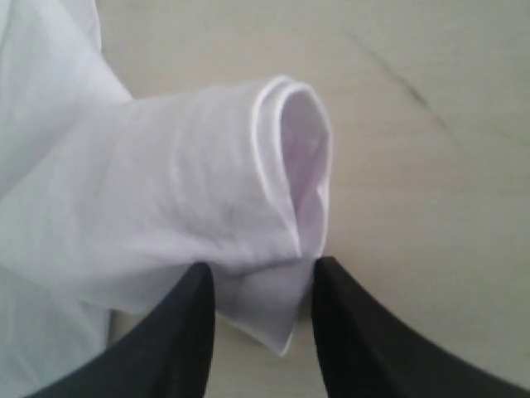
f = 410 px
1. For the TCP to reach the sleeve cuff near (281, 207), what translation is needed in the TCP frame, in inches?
0.1 inches right, then 1.2 inches up, then 0.2 inches back
